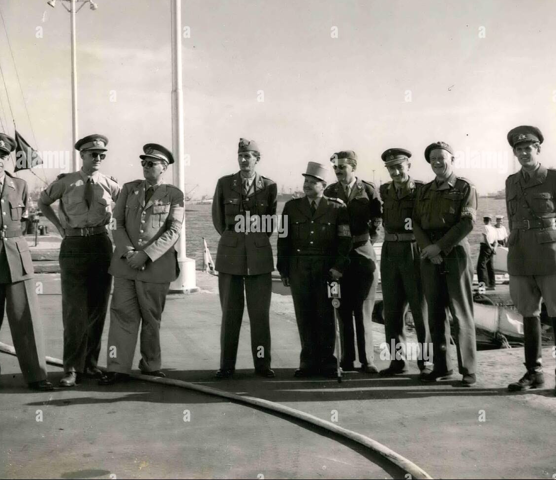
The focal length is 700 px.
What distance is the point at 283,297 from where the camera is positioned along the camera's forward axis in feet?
33.0

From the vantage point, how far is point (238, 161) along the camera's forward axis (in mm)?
5774

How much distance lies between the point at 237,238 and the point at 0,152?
194 centimetres

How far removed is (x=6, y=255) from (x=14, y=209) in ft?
1.19

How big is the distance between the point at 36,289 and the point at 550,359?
435cm

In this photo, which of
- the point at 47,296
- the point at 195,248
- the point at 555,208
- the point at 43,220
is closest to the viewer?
the point at 555,208

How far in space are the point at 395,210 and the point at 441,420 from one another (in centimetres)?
194

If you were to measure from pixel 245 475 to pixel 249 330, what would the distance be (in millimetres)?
3908

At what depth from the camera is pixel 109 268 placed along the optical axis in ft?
18.3

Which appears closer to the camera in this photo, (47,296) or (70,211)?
(70,211)

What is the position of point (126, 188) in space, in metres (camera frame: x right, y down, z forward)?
(-1.22, -0.41, 5.60)

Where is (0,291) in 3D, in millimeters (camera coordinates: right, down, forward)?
(-2097, 388, 5209)

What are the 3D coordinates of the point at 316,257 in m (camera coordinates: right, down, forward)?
(0.32, 0.14, 5.73)

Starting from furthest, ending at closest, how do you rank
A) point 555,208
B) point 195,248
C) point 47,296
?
1. point 195,248
2. point 47,296
3. point 555,208

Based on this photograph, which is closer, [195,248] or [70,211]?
[70,211]

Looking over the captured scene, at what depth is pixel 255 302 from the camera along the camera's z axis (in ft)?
18.9

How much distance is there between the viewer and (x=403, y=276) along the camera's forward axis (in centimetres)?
584

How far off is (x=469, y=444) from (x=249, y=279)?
2371 mm

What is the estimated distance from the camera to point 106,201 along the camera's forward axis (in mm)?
5613

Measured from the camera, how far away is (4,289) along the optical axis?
206 inches

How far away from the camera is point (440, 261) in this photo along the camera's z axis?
547cm

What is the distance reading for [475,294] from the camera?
32.0 feet

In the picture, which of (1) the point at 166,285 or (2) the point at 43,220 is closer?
(1) the point at 166,285
